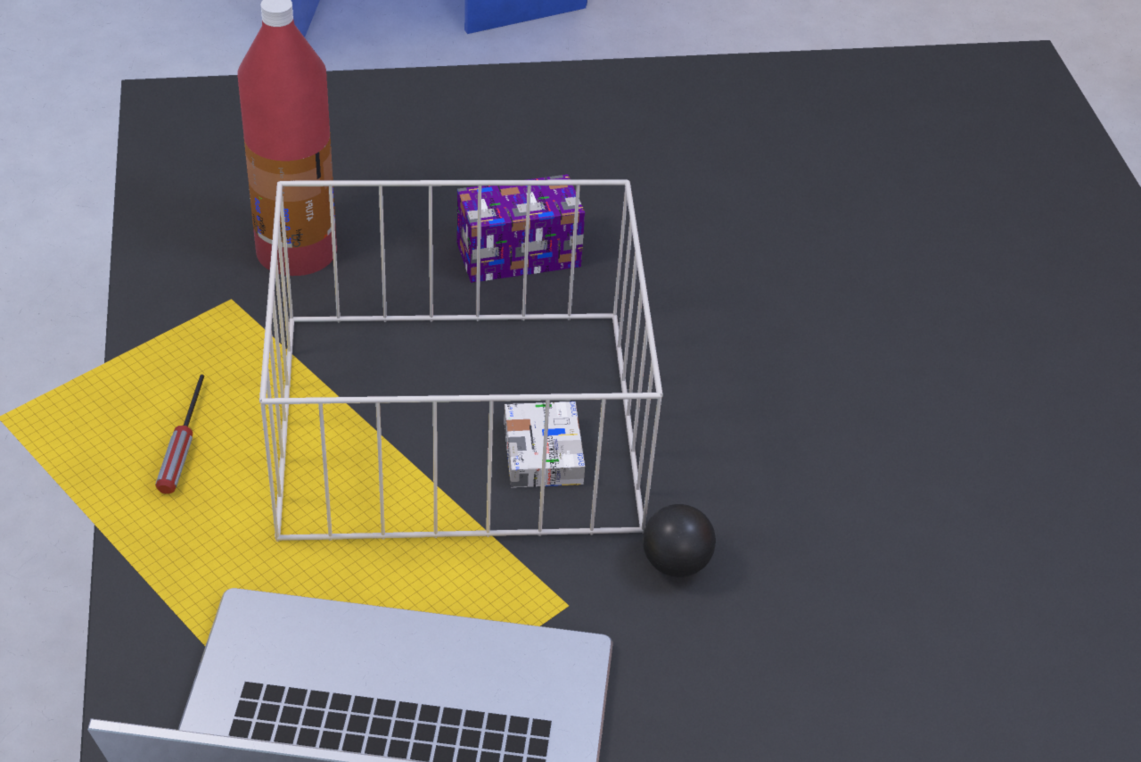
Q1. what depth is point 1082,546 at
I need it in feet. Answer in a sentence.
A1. In this image, the depth of point 1082,546 is roughly 5.3 ft.

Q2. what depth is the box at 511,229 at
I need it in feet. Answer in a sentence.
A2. In this image, the depth of the box at 511,229 is roughly 5.9 ft.

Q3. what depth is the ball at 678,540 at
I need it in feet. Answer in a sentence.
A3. In this image, the depth of the ball at 678,540 is roughly 5.0 ft.

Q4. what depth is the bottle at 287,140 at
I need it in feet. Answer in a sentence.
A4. In this image, the depth of the bottle at 287,140 is roughly 5.6 ft.

